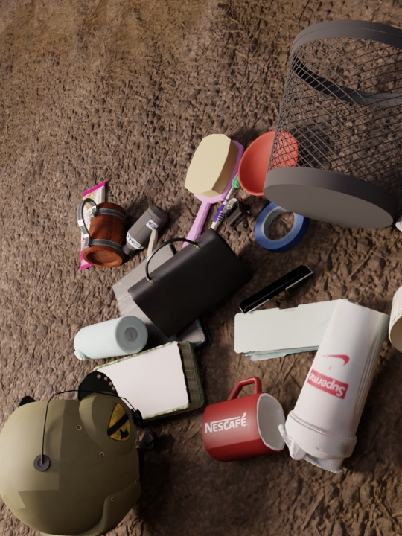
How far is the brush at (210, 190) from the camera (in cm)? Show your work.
Edge pixels: (226, 135), (188, 239)
True size across the view: about 20.2 cm
Apparent size = sqrt((226 - 188)^2 + (239 - 135)^2) = 111 px
Focal length: about 680 px
Distance from the camera = focal length * true size / apparent size = 680 * 20.2 / 111 = 123.7 cm
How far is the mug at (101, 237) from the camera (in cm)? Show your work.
Edge pixels: (103, 202), (103, 267)
True size across the view: about 13.0 cm
Apparent size = 267 - 202 = 65 px
Distance from the camera = focal length * true size / apparent size = 680 * 13.0 / 65 = 136.0 cm
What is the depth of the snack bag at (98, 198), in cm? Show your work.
Edge pixels: (93, 186), (90, 267)
True size across the view: about 17.4 cm
Apparent size = sqrt((93 - 90)^2 + (267 - 186)^2) = 81 px
Distance from the camera = focal length * true size / apparent size = 680 * 17.4 / 81 = 146.1 cm
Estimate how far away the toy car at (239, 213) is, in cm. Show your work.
Edge pixels: (234, 197), (234, 228)
True size across the view: about 5.4 cm
Apparent size = 228 - 197 = 31 px
Distance from the camera = focal length * true size / apparent size = 680 * 5.4 / 31 = 118.5 cm
